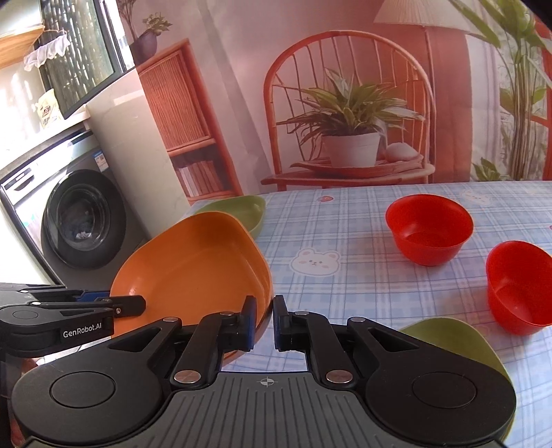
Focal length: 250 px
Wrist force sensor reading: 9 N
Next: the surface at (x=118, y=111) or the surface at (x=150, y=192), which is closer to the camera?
surface at (x=118, y=111)
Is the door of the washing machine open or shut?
Shut
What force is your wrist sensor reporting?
The wrist sensor is reporting a force of 9 N.
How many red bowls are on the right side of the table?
There are two red bowls on the right side of the table.
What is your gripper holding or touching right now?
My gripper is holding an orange bowl by its rim.
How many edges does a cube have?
A cube has twelve edges.
